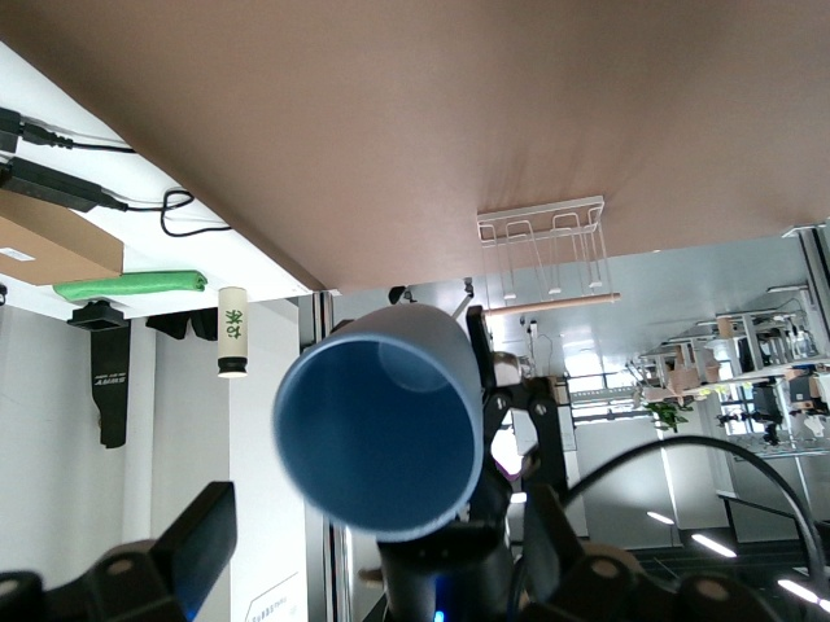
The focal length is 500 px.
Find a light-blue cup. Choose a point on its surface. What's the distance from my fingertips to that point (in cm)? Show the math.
Where the fingertips would meet: at (385, 495), depth ≈ 16.4 cm
Light-blue cup: at (379, 404), depth ≈ 21.6 cm
Forward = object depth - fingertip depth = 21.6 - 16.4 = 5.2 cm
Right of the fingertips ≈ -0.6 cm
Down from the fingertips ≈ -2.0 cm
Total distance = √(forward² + right² + down²) = √(5.2² + (-0.6)² + (-2.0)²) = 5.6 cm
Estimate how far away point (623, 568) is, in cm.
10.4
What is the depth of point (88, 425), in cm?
238.9
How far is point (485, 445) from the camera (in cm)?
31.9
